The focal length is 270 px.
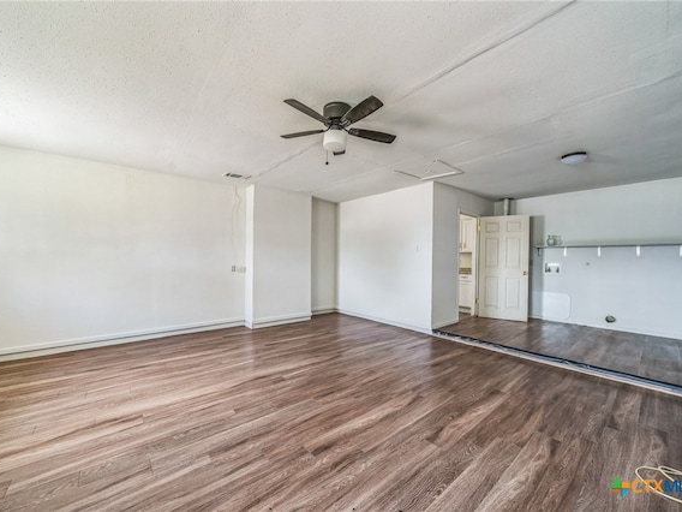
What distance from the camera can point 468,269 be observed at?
22.7 feet

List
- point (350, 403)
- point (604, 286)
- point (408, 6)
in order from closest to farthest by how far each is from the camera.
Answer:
point (408, 6), point (350, 403), point (604, 286)

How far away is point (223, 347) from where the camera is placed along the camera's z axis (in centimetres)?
380

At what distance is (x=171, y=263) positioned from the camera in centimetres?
426

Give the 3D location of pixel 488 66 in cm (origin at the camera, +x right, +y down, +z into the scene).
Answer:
(100, -130, 191)

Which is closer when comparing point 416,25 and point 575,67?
point 416,25

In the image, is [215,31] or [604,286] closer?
[215,31]

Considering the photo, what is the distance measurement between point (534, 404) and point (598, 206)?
4733mm

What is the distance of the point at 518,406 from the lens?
2478 mm

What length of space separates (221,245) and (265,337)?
1.83m

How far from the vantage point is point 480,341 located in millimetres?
4223

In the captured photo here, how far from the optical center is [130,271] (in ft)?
12.9

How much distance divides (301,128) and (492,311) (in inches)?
215

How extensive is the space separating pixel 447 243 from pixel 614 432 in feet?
10.8

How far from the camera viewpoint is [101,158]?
11.6ft

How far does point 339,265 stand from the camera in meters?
6.56

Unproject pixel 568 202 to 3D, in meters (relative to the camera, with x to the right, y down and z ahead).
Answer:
(4.50, -1.07, 5.65)

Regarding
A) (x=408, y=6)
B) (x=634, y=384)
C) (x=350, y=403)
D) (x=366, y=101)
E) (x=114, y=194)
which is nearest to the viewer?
(x=408, y=6)

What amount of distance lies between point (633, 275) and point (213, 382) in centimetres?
689

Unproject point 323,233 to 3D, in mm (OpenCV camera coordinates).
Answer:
(-457, -533, 6469)

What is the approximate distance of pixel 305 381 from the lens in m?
2.81

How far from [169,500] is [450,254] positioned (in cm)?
497
